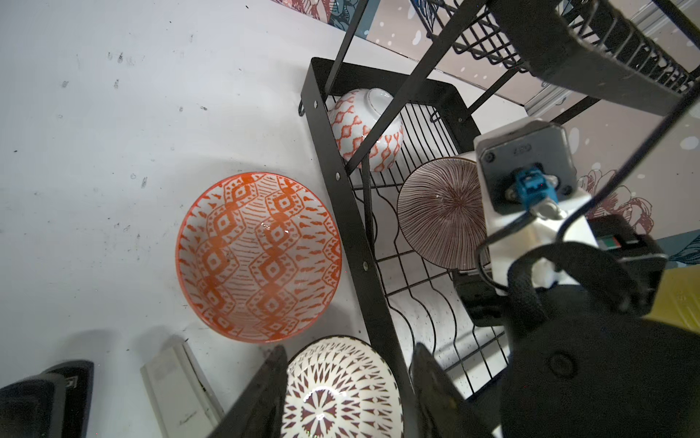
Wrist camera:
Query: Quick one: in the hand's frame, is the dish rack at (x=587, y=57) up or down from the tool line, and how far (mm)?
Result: 97 mm up
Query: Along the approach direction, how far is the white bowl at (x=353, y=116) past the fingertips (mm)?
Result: 260 mm
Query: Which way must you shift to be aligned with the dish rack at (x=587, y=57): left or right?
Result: right
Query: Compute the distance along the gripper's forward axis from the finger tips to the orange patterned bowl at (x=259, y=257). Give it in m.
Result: 0.120 m
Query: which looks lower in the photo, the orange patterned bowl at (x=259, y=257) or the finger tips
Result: the finger tips
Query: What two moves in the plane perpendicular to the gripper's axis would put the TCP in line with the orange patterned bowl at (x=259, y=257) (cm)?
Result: 7.8 cm left and 4.4 cm down
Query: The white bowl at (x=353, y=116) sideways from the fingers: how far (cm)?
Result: 1.0 cm right
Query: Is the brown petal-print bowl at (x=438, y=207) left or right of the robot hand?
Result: right
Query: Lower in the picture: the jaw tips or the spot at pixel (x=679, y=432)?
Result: the spot at pixel (x=679, y=432)
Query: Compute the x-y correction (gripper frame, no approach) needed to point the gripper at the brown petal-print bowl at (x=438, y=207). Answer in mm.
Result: 110 mm right and 37 mm down
